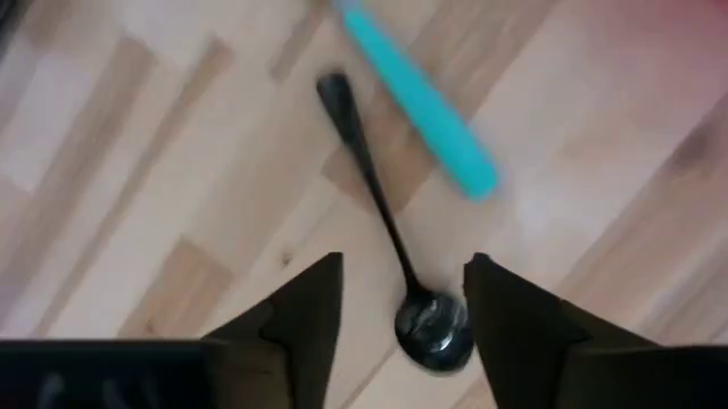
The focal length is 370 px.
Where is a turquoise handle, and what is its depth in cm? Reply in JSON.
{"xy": [451, 141], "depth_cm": 17.0}
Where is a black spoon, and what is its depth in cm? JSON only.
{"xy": [433, 333], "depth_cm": 18.8}
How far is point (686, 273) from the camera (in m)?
0.178
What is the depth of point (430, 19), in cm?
17.2
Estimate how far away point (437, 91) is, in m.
0.176
